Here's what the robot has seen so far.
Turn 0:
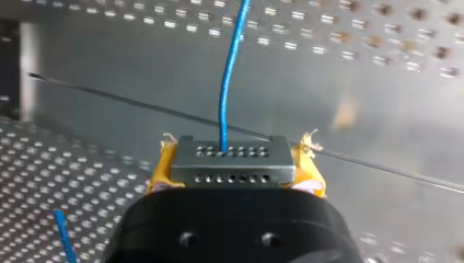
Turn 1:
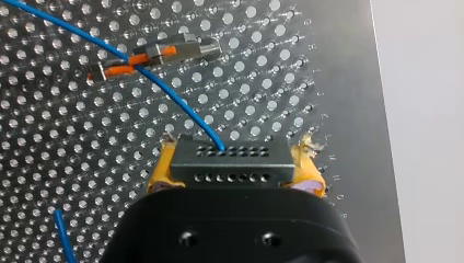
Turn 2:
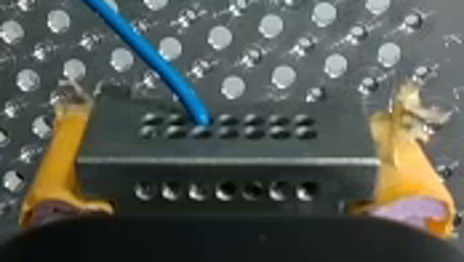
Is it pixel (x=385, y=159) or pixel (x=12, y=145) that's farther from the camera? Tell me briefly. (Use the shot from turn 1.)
Of the pair pixel (x=385, y=159) and pixel (x=12, y=145), the one farther out is pixel (x=12, y=145).

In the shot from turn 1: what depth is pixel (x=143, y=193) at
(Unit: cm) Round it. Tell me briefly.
From where the picture was taken, pixel (x=143, y=193) is about 34 cm away.

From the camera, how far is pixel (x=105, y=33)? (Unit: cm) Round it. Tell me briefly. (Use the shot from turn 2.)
Relative to the camera, pixel (x=105, y=33) sits at a depth of 31 cm.

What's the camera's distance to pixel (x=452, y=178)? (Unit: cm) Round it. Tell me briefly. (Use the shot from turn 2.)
From the lens, pixel (x=452, y=178) is about 31 cm away.

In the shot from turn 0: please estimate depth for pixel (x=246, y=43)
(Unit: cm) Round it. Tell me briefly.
Seen from the camera, pixel (x=246, y=43) lies at a depth of 24 cm.

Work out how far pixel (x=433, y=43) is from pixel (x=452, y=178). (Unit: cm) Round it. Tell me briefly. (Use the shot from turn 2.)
The actual distance between pixel (x=433, y=43) and pixel (x=452, y=178) is close to 5 cm.

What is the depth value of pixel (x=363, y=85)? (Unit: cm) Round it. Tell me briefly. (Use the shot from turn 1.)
Looking through the camera, pixel (x=363, y=85) is about 28 cm away.

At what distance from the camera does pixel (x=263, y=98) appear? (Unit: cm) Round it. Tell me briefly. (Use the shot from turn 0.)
The depth of pixel (x=263, y=98) is 25 cm.

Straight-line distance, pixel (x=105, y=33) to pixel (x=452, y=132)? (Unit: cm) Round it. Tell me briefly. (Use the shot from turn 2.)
The direct distance between pixel (x=105, y=33) and pixel (x=452, y=132) works out to 14 cm.

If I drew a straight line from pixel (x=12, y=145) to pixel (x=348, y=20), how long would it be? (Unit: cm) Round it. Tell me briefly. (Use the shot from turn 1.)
Between pixel (x=12, y=145) and pixel (x=348, y=20), the distance is 35 cm.

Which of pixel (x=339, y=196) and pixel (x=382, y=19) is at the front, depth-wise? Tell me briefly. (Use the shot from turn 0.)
Depth-wise, of pixel (x=339, y=196) and pixel (x=382, y=19), the nearer is pixel (x=382, y=19).

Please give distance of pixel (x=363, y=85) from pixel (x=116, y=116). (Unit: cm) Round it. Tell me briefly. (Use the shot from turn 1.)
The segment joining pixel (x=363, y=85) and pixel (x=116, y=116) has a length of 23 cm.

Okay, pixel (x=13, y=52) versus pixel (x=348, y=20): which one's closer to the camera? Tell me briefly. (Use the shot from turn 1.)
Comparing pixel (x=13, y=52) with pixel (x=348, y=20), the nearer to the camera is pixel (x=348, y=20).

